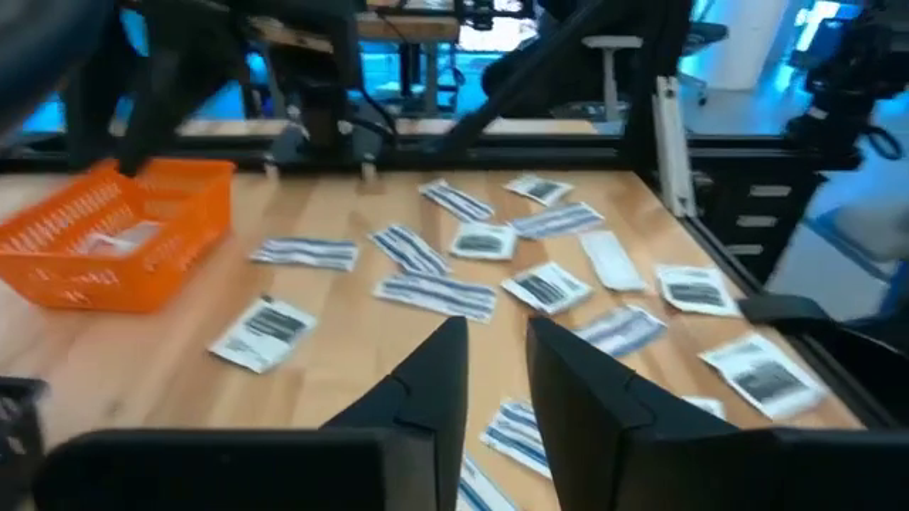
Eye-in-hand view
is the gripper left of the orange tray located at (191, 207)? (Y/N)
N
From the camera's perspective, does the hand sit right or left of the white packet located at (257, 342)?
right
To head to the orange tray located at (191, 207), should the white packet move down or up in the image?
up
